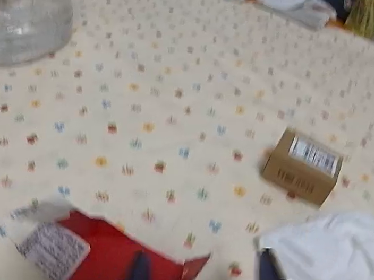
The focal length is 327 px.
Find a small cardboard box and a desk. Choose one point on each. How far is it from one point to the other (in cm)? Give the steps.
Small cardboard box: at (303, 166), depth ≈ 19.9 cm
Desk: at (149, 92), depth ≈ 25.9 cm
Gap across the image ≈ 12.4 cm
Depth gap = 25.9 − 19.9 = 6.0 cm
Distance = √(gap across the image² + depth gap²) = √(12.4² + 6.0²) = 13.8 cm
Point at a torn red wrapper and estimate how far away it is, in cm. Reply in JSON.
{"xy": [117, 266], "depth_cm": 15.4}
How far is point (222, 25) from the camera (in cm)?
39.9
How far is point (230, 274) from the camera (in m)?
0.166
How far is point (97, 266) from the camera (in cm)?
15.2
